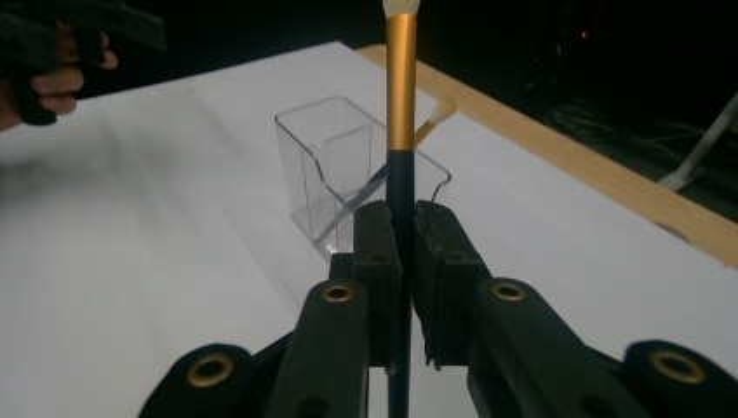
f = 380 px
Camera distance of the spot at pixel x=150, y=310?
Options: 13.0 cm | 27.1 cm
27.1 cm
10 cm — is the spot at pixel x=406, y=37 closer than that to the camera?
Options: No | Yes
Yes
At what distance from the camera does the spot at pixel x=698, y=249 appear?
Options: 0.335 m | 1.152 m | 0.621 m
0.335 m
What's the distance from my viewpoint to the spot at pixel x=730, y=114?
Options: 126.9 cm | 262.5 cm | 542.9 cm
126.9 cm
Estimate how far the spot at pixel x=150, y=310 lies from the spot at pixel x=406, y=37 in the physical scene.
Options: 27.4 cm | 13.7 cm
27.4 cm
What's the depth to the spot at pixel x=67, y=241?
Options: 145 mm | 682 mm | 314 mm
314 mm
